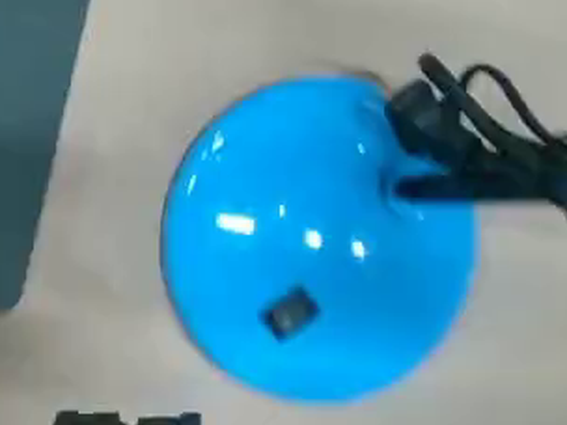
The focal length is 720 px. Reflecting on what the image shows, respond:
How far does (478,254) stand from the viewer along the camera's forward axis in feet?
1.099

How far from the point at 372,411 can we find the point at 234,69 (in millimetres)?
157

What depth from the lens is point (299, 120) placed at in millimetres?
291

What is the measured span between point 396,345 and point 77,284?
135 mm

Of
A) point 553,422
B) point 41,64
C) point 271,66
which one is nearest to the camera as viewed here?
point 41,64

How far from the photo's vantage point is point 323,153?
29.5 centimetres

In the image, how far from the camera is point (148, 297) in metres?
0.284

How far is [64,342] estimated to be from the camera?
0.894 ft

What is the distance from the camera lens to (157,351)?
0.285m

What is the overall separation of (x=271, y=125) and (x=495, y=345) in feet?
0.477

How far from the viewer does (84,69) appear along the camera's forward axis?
0.896 feet

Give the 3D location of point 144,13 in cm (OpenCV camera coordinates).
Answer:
(-5.5, -7.8, 28.1)

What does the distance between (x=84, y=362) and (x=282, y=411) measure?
0.086 meters

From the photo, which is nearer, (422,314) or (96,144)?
(96,144)

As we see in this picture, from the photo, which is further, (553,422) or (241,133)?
(553,422)

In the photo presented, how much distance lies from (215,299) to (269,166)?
2.23 inches

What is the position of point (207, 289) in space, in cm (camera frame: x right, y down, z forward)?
(-3.0, 3.0, 28.2)

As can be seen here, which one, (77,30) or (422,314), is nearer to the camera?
(77,30)

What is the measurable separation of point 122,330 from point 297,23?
5.69 inches

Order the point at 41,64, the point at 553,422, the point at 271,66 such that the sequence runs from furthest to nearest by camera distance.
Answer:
the point at 553,422 → the point at 271,66 → the point at 41,64

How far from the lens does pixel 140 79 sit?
28.1 cm

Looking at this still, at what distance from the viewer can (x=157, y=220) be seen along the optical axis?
0.284 meters

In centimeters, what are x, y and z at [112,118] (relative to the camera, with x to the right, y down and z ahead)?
(-6.7, -3.7, 27.7)
